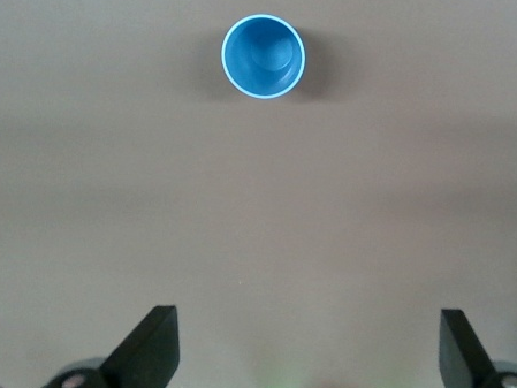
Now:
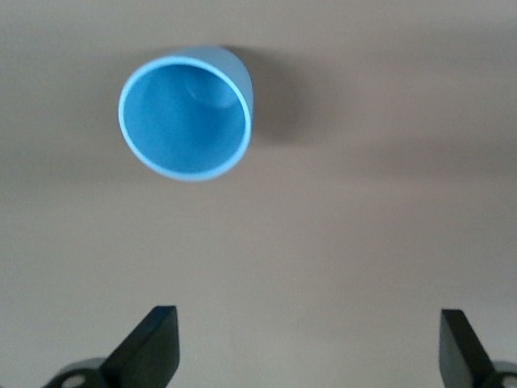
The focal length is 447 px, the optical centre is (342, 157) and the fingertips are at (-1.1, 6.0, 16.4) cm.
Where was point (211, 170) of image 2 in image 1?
[272, 95]
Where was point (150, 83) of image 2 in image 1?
[238, 37]
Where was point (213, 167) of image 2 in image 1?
[273, 93]
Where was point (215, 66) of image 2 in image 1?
[286, 22]
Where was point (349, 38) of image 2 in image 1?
[369, 22]
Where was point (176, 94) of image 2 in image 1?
[247, 55]
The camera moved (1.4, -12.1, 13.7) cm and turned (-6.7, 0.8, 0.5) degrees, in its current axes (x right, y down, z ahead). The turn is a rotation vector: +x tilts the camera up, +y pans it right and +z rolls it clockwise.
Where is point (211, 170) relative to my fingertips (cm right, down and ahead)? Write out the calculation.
Match in image 1: (272, 95)
Lens distortion: small
Corrected for the turn = (272, 95) rotated by (6.7, -0.8, -0.5) degrees = (263, 41)
Parallax in y = 41 - 170 = -129 px
Pixels from centre = 41 - 157 = -116 px
Depth = (focal length * move down - pixels from centre * move ahead) / parallax = (447 * (-12.1) - (-116) * 13.7) / (-129) = (-5408.7 - (-1589.2)) / (-129) = -3819.5 / (-129) = 29.6 cm
Right of the camera = (x - centre x) * depth / focal length = (211 - 342) * 29.6 / 447 = -8.7 cm
Down from the camera = (y - centre y) * depth / focal length = (170 - 157) * 29.6 / 447 = 0.9 cm
Offset = (right, down, depth) - fingertips = (-8.7, 0.9, 29.6) - (-1.1, 6.0, 16.4) = (-7.6, -5.1, 13.2) cm
Between the fingers? no
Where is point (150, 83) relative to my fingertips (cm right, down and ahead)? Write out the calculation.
Match in image 1: (238, 37)
Lens distortion: small
Corrected for the turn = (238, 37) rotated by (6.7, -0.8, -0.5) degrees = (226, -21)
Parallax in y = -21 - 83 = -104 px
Pixels from centre = -21 - 157 = -178 px
Depth = (focal length * move down - pixels from centre * move ahead) / parallax = (447 * (-12.1) - (-178) * 13.7) / (-104) = (-5408.7 - (-2438.6)) / (-104) = -2970.1 / (-104) = 28.6 cm
Right of the camera = (x - centre x) * depth / focal length = (150 - 342) * 28.6 / 447 = -12.3 cm
Down from the camera = (y - centre y) * depth / focal length = (83 - 157) * 28.6 / 447 = -4.7 cm
Offset = (right, down, depth) - fingertips = (-12.3, -4.7, 28.6) - (-1.1, 6.0, 16.4) = (-11.2, -10.7, 12.2) cm
Between the fingers? no
